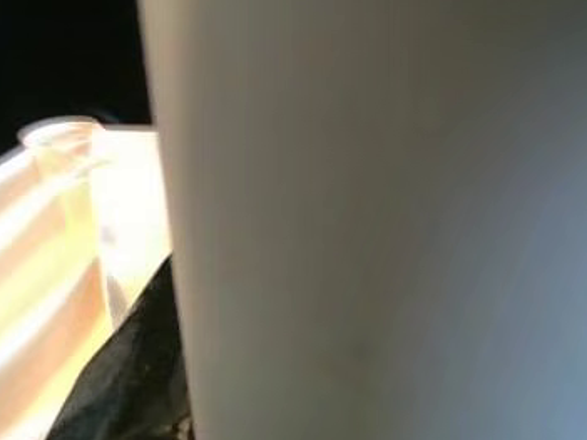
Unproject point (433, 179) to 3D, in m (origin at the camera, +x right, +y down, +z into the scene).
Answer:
(0.010, -0.003, 0.048)

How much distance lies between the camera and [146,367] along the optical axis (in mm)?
67

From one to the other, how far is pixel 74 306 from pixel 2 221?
9.2 centimetres

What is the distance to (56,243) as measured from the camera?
324mm

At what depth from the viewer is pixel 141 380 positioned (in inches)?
2.62

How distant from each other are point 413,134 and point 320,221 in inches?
0.41

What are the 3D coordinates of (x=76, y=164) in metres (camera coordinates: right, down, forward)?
(-0.122, -0.031, 0.383)

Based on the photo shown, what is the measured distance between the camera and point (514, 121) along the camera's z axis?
0.150 ft

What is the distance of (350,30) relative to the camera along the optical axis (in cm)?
4.5

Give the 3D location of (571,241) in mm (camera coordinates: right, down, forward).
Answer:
(21, 2, 49)

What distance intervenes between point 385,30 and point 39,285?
0.898ft

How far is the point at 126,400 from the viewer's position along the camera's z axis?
0.065m

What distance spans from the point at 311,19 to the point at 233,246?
2.1cm

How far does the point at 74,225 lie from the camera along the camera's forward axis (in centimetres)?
33.8

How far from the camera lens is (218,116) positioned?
52mm

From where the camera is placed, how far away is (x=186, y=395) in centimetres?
6.5
